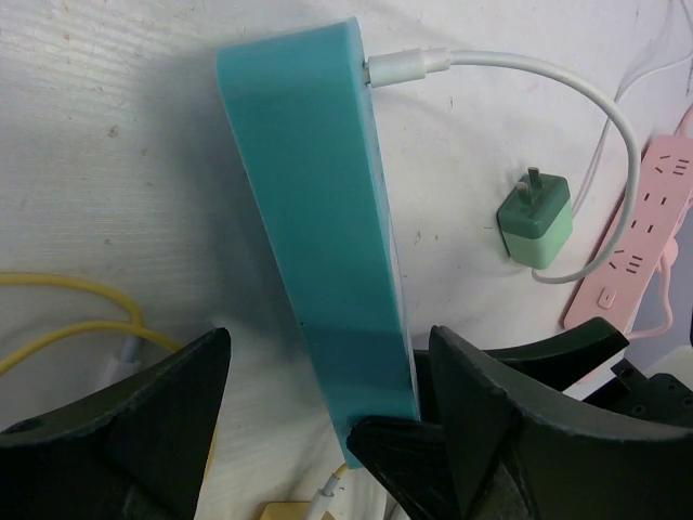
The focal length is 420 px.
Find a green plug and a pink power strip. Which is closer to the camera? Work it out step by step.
Green plug: at (534, 223), depth ≈ 23.5 cm
Pink power strip: at (639, 233), depth ≈ 36.0 cm
Depths: 23.5 < 36.0
Closer: green plug
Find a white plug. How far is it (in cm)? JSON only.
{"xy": [402, 67], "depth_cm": 12.0}
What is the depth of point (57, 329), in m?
0.118
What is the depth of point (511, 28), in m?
0.212
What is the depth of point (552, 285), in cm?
33.4
